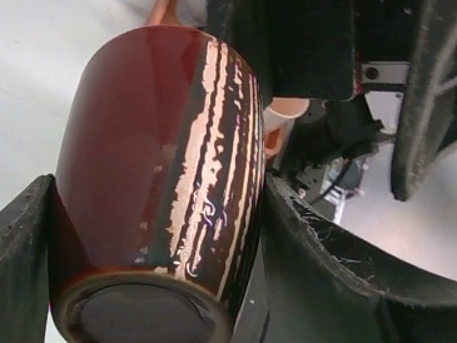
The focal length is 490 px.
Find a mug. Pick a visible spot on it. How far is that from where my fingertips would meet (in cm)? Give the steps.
Where the fingertips would meet: at (163, 187), depth ≈ 14.9 cm
Mug: at (160, 165), depth ≈ 11.8 cm
Ahead = object depth - fingertip depth = 11.8 - 14.9 = -3.1 cm
Right of the fingertips ≈ 0.0 cm
Down from the fingertips ≈ -0.9 cm
Total distance = √(ahead² + right² + down²) = √((-3.1)² + 0.0² + (-0.9)²) = 3.2 cm
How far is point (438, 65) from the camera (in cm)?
15.2
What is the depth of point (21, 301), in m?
0.10
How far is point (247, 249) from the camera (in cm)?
12.0
